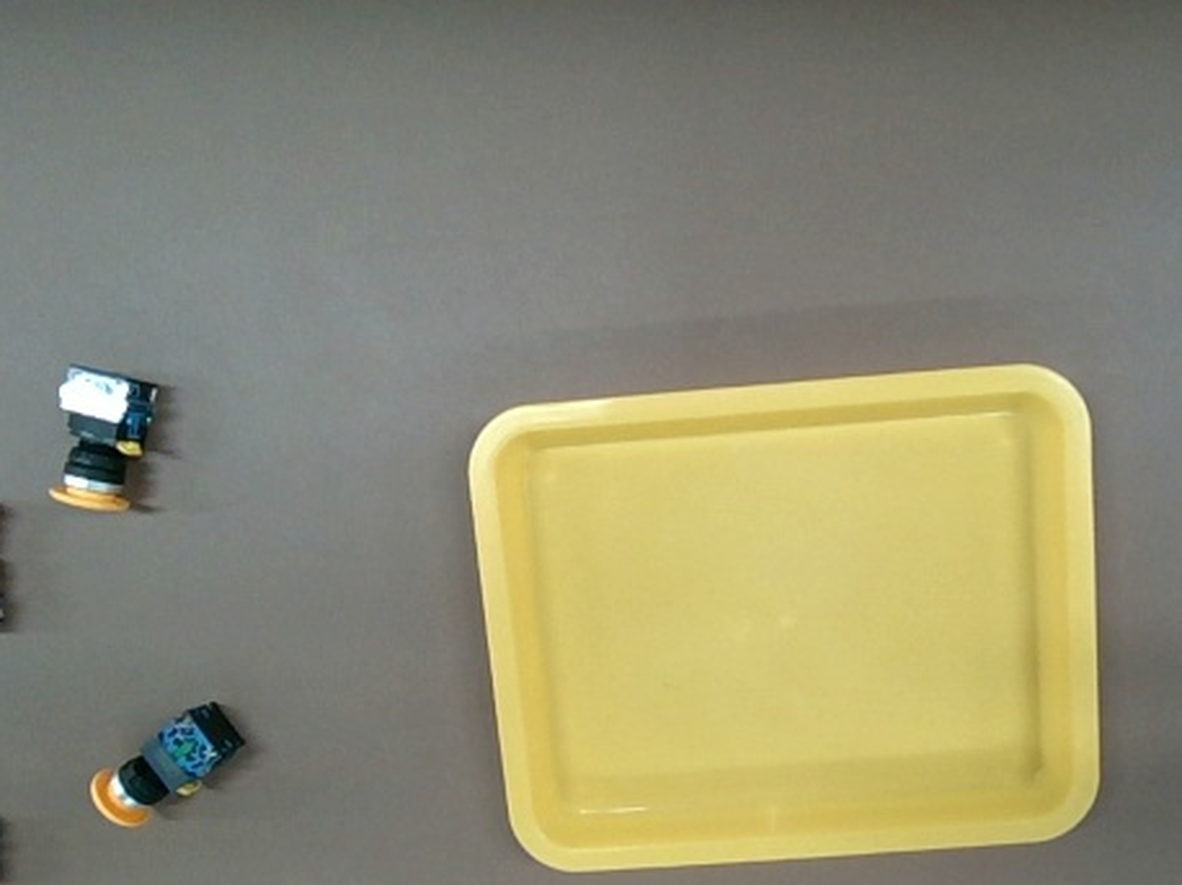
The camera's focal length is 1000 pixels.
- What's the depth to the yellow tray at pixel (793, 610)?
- About 0.57 m from the camera.
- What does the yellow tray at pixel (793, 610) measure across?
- Looks like 0.33 m.
